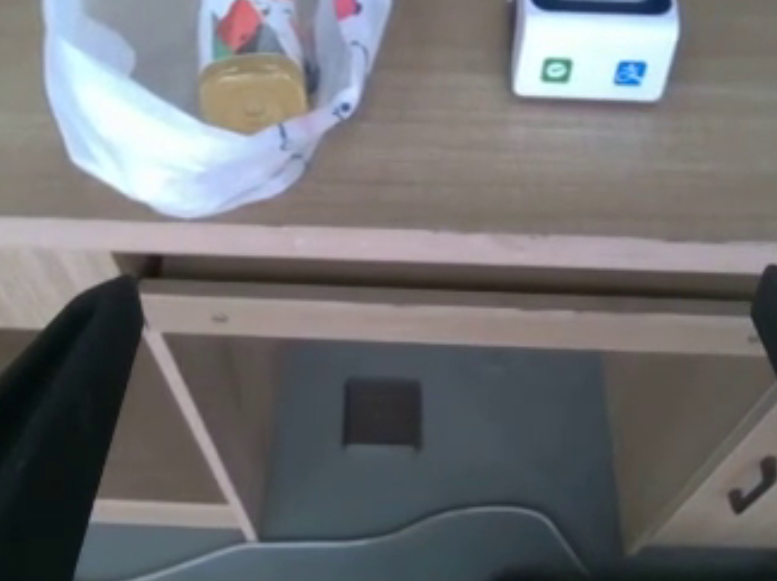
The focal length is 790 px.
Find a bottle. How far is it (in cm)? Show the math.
Pixel: (252, 39)
Edge pixels: (199, 26), (297, 26)
Apparent size = 297 − 199 = 98 px
Actual size ≈ 5.7 cm
Distance from the camera = focal length × actual size ÷ apparent size = 790 × 5.7 ÷ 98 = 45.9 cm
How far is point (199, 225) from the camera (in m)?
0.457
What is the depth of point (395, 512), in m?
1.107
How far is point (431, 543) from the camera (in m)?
1.084
